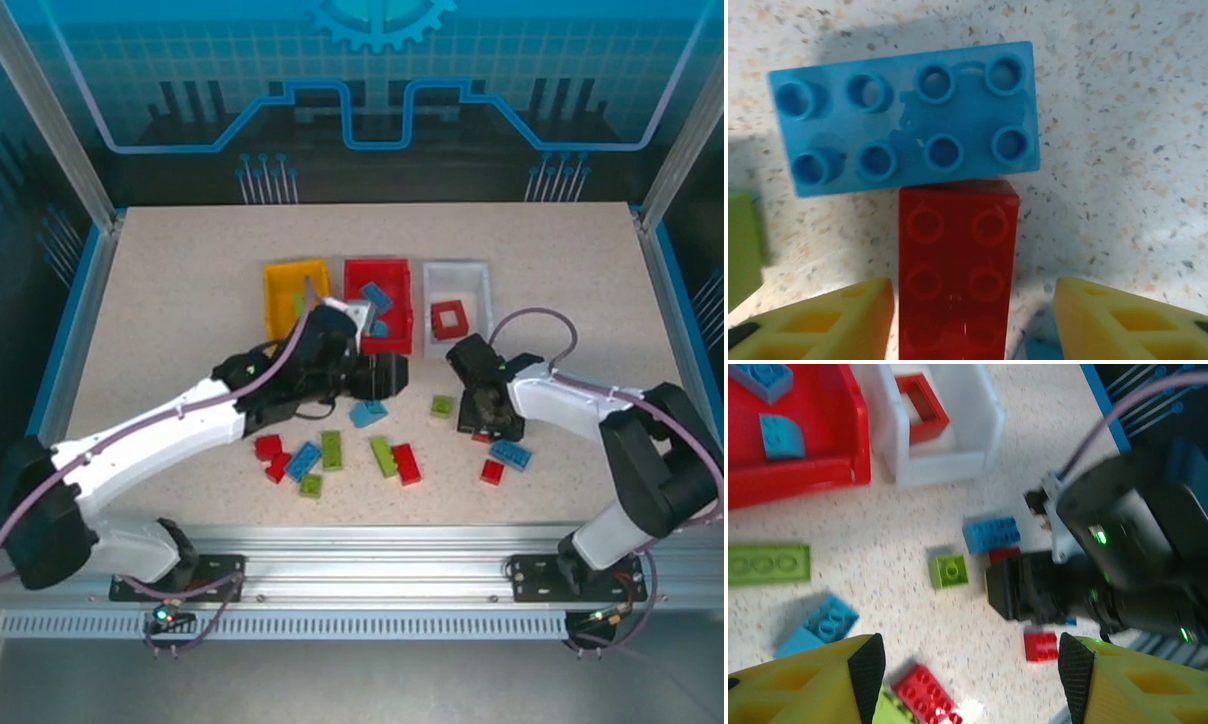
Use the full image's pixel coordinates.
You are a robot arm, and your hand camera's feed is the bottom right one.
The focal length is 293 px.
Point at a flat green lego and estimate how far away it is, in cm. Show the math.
Pixel: (766, 563)
Edges: (768, 543), (770, 584)
Apparent size = √((770 − 768)² + (584 − 543)²) = 41 px
True size ≈ 3.2 cm
Depth = focal length × true size / apparent size = 293 × 3.2 / 41 = 22.9 cm
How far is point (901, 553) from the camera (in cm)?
29.2
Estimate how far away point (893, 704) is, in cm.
22.6
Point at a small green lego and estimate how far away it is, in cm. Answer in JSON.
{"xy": [949, 570], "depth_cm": 29.3}
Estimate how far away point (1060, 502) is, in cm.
17.4
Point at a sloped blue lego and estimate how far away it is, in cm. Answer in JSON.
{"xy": [822, 623], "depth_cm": 22.0}
